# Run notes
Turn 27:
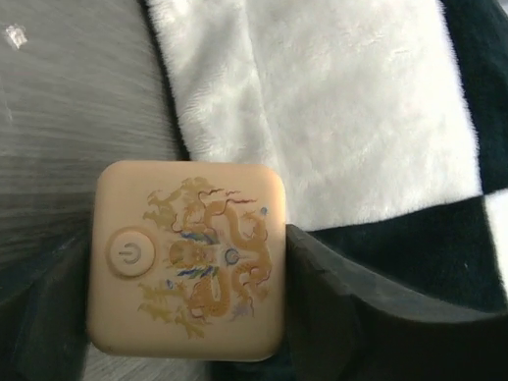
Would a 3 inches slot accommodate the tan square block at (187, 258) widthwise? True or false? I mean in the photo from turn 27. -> True
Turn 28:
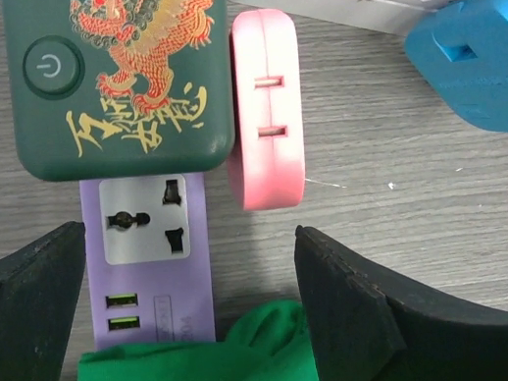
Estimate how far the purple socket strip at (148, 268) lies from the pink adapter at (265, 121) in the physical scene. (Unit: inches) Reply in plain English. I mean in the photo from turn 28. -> Around 3.4 inches.
